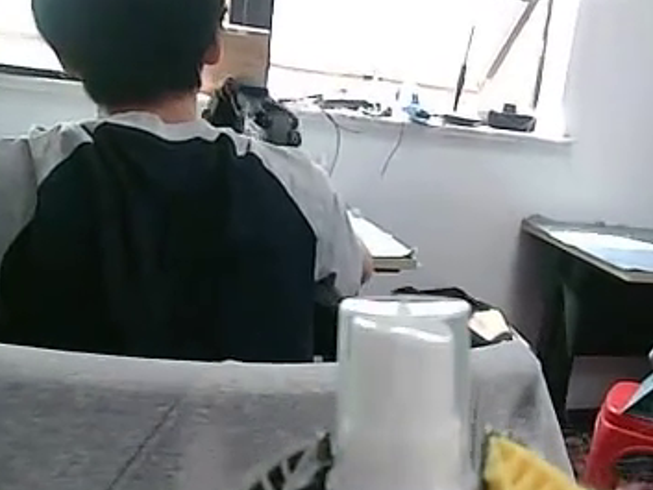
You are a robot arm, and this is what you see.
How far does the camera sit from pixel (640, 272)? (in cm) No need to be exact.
217 cm
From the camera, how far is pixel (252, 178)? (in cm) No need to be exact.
101 cm
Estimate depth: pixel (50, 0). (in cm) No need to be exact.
102 cm
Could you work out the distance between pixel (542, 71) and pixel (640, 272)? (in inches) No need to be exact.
30 in
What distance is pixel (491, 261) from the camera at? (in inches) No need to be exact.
104 in
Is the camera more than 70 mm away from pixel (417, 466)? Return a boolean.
true
